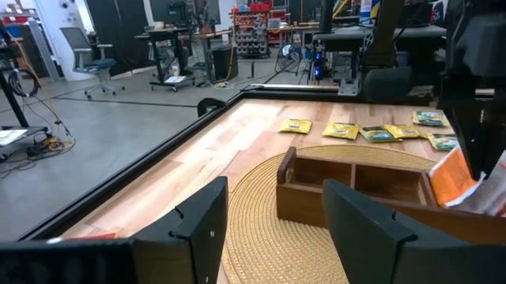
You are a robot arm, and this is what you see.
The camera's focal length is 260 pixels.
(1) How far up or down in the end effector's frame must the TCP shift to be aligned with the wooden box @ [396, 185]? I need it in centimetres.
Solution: Down by 10.4 cm
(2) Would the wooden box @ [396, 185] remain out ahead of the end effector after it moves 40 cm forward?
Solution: No
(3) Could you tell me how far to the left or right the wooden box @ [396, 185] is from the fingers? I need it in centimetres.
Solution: Right by 16.7 cm
